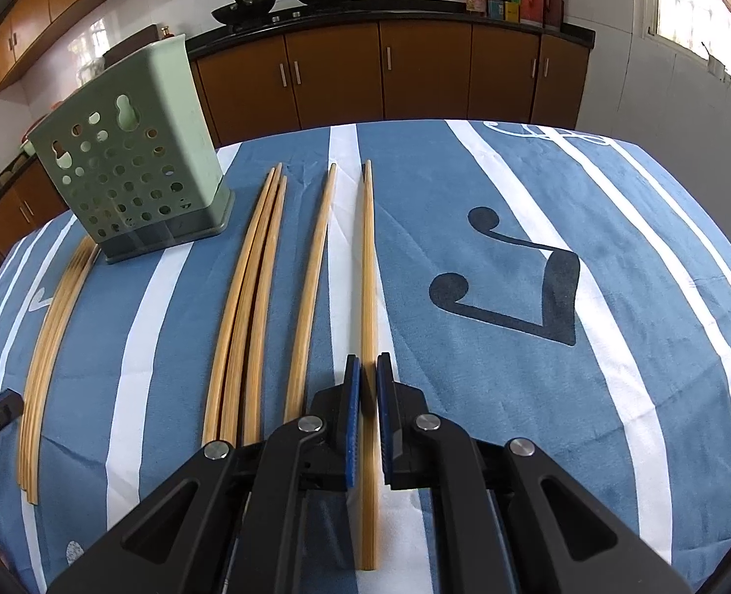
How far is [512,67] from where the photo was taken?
102.0 centimetres

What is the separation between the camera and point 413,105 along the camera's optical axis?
1183mm

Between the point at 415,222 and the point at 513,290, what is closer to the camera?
the point at 513,290

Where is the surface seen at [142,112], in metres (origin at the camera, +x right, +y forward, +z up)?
(-0.131, 0.116, 0.106)

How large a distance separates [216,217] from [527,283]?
8.31 inches

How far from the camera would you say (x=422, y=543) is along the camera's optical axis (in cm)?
8.6

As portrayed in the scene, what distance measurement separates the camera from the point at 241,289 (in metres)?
0.162

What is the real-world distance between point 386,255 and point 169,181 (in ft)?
0.503

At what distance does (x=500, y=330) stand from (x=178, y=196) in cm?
21.6

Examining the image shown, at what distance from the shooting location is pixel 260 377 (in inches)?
5.21

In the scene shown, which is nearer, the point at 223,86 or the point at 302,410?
the point at 302,410

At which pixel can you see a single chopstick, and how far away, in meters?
(368, 264), 0.170 meters

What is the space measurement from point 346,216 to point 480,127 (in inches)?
8.72

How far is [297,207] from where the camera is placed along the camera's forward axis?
8.37 inches

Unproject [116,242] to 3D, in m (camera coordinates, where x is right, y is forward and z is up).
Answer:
(-0.207, 0.186, 0.043)

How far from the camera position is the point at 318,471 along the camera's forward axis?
6.6 cm

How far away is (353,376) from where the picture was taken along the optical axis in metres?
0.109

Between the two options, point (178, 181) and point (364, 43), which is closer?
point (178, 181)
